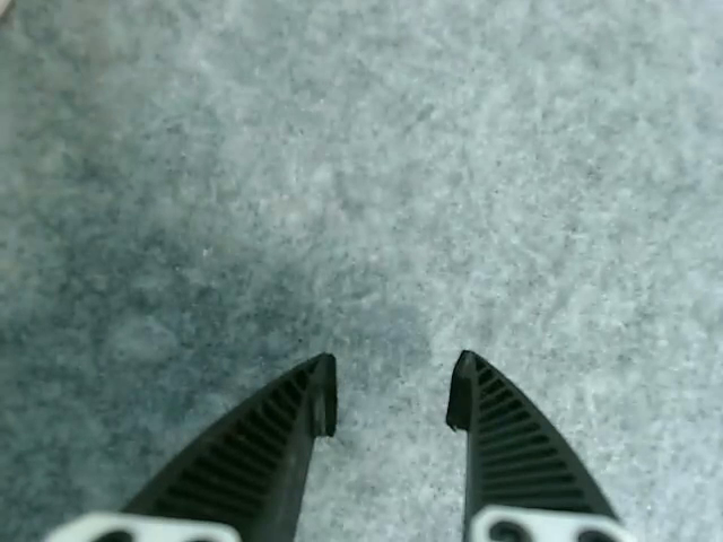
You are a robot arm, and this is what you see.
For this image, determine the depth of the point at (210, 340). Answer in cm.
13.2 centimetres from the camera.
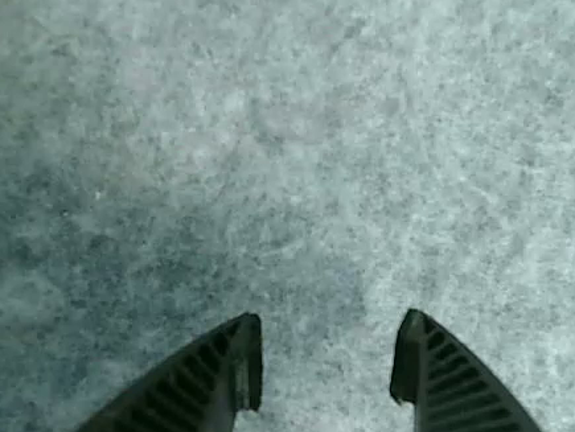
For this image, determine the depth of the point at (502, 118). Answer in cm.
15.0 centimetres from the camera.
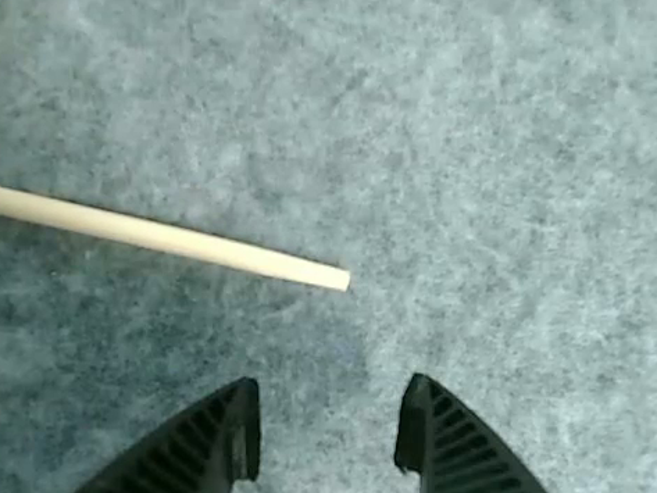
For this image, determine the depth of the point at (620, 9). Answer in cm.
16.8 centimetres from the camera.
